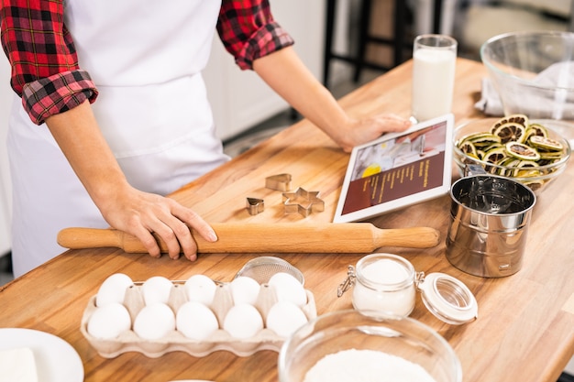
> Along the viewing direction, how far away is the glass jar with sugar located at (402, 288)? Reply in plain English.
Maybe 1.12 m.
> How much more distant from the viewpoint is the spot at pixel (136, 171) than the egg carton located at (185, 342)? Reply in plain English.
Just about 0.43 m.
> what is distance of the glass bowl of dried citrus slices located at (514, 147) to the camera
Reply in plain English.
Looks like 1.37 m.
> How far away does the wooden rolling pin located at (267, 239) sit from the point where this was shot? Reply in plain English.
The camera is 1.26 m from the wooden rolling pin located at (267, 239).
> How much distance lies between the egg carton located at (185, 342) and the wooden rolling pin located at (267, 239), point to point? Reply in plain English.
Close to 0.22 m.
